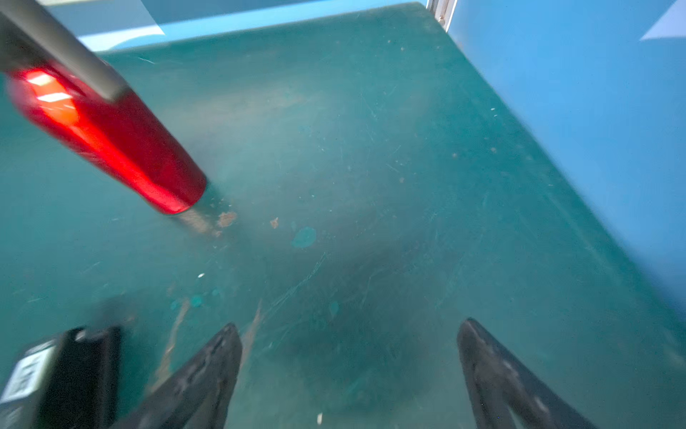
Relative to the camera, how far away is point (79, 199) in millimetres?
209

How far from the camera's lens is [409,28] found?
1.095 ft

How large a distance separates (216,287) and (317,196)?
0.323ft

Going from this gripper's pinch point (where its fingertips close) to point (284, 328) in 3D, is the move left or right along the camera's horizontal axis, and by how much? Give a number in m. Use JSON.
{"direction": "left", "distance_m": 0.039}

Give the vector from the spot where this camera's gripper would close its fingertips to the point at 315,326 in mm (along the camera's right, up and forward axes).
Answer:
(-19, -30, 66)

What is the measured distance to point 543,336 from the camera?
155mm

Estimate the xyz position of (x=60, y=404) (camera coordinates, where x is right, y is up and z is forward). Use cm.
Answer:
(-14.8, -10.1, 12.6)

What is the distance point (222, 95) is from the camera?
272 millimetres

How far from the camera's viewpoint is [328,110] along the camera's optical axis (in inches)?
10.16

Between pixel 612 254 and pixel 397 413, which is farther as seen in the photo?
pixel 612 254

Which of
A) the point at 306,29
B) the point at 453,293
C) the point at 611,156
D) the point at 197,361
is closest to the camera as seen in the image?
the point at 197,361

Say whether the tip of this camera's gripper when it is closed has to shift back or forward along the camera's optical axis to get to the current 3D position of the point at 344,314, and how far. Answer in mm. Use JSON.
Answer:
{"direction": "forward", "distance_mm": 69}

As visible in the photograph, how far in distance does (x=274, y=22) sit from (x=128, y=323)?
0.36 metres

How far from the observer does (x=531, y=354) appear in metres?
0.15

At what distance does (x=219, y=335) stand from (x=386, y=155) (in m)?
0.19

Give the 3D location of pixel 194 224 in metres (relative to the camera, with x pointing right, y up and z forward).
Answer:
(-0.124, -0.021, 0.196)

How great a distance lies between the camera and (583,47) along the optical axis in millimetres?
201

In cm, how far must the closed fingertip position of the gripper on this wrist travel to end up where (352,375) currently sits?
7.4

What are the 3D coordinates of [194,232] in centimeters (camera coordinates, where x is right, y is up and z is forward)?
(-12.1, -2.7, 19.3)

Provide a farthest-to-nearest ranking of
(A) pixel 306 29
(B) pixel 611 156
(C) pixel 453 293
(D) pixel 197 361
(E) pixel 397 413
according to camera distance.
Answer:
1. (A) pixel 306 29
2. (B) pixel 611 156
3. (C) pixel 453 293
4. (E) pixel 397 413
5. (D) pixel 197 361

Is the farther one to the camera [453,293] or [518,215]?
[518,215]

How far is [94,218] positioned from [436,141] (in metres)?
0.31

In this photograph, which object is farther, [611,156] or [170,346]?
[611,156]

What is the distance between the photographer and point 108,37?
1.053ft

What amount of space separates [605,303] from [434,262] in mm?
114

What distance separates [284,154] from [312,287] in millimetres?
119

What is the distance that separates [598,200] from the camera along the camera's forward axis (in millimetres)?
199
